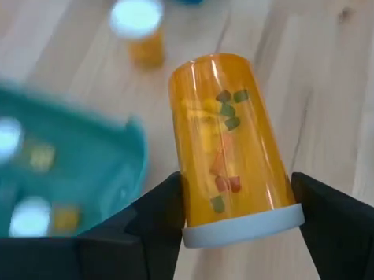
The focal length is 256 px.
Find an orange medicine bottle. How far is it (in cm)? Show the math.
Pixel: (227, 146)
Edges: (179, 159), (274, 137)
Apparent size = √((274 − 179)² + (159 − 137)²) = 98 px
Actual size ≈ 3.6 cm
Distance = focal length × actual size ÷ apparent size = 256 × 3.6 ÷ 98 = 9.4 cm
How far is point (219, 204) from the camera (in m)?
0.081
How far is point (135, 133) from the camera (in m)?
0.198
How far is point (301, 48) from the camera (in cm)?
31.4
